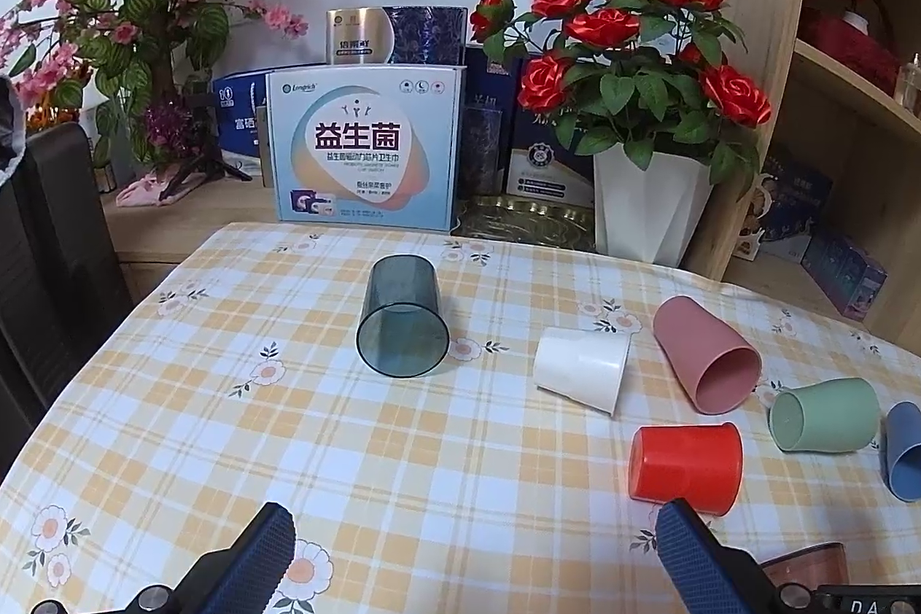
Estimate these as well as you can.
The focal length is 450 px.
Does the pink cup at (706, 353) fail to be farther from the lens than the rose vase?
Yes
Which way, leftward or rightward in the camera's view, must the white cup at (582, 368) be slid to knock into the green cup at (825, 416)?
Rightward
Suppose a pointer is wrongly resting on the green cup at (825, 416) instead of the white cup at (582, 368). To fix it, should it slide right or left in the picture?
Left
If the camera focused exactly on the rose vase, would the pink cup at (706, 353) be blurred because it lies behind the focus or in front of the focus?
In front of the focus
